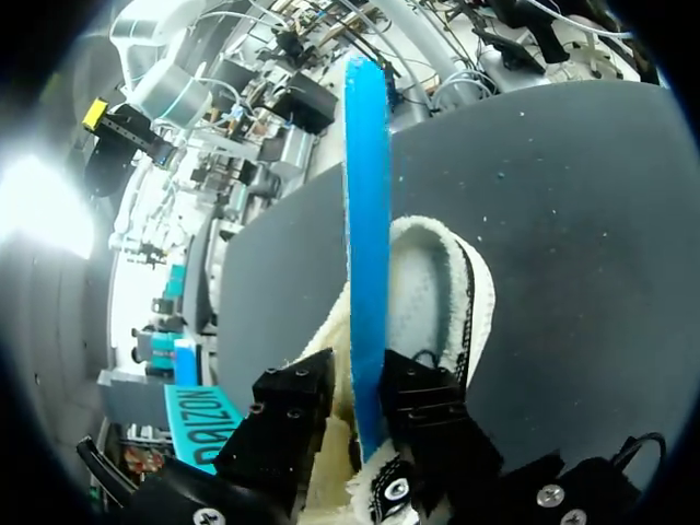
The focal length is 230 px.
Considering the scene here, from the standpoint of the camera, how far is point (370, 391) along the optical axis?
92 mm

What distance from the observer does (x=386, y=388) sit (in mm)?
87

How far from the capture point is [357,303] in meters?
0.084

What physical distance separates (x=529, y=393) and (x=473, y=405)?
0.126 feet

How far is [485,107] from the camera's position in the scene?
5.52 inches

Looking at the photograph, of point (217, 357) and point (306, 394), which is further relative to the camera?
point (217, 357)

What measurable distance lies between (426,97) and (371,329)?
89.5 centimetres

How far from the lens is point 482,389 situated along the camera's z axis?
0.114 meters

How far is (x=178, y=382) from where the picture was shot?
36.14 inches

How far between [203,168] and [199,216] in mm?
781

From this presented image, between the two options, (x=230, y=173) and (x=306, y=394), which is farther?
(x=230, y=173)

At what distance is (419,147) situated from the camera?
18.4cm

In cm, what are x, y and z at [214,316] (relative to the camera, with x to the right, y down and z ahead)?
(-72.2, 24.6, 100.7)

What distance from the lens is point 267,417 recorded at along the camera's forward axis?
6.4cm

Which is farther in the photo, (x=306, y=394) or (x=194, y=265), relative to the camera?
(x=194, y=265)

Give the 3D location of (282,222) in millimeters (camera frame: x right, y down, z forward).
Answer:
(-114, -71, 341)

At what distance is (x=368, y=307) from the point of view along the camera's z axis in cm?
8.4

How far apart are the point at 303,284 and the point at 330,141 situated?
1823 millimetres

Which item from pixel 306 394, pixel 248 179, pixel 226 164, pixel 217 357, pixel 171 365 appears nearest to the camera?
pixel 306 394

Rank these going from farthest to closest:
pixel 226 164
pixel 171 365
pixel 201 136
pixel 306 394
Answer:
1. pixel 226 164
2. pixel 201 136
3. pixel 171 365
4. pixel 306 394

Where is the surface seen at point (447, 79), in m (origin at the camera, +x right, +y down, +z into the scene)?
(0.329, -0.681, 0.572)

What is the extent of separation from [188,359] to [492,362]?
1414 millimetres

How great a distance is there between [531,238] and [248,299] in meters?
0.411
